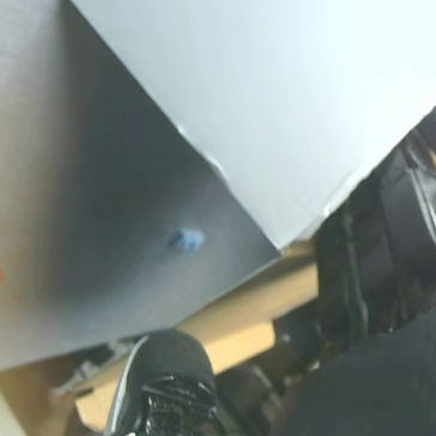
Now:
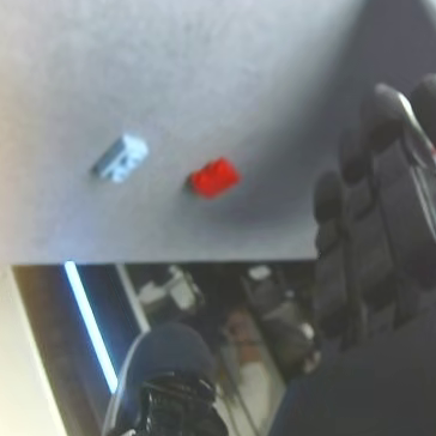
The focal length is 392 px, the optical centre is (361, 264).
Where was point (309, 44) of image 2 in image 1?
[11, 112]
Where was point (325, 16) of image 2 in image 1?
[11, 77]
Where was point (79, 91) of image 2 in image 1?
out of view
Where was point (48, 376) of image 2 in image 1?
out of view
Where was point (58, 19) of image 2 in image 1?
out of view
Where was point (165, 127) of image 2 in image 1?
out of view
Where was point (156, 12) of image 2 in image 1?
out of view
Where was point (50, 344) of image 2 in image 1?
out of view
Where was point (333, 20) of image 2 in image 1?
[29, 80]
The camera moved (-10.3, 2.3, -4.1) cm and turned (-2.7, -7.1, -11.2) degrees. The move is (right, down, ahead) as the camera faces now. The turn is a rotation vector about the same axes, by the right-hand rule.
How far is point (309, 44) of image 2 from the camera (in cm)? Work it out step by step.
Same point in image 1: (11, 112)
Lens distortion: too large to triangulate
Depth ~ 25.8 cm
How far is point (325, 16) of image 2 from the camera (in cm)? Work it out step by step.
Same point in image 1: (11, 77)
Lens distortion: too large to triangulate
Depth ~ 24.2 cm
